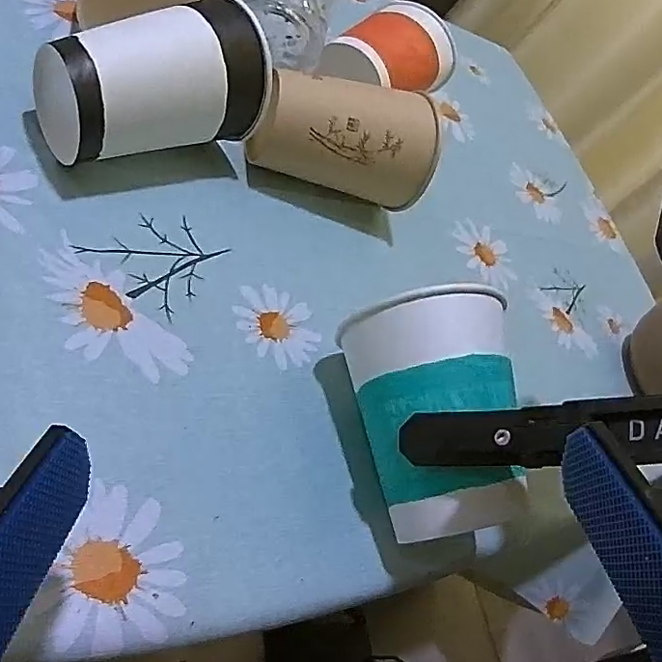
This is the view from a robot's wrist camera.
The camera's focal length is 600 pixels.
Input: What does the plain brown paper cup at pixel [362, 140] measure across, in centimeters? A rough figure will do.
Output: I'd estimate 6 centimeters.
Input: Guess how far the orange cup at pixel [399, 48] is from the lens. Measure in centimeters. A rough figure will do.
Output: That's 36 centimeters.
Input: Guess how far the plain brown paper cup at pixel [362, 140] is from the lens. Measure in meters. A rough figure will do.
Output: It's roughly 0.29 meters from the lens.
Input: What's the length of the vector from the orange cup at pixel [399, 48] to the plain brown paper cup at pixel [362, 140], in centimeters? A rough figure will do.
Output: roughly 11 centimeters
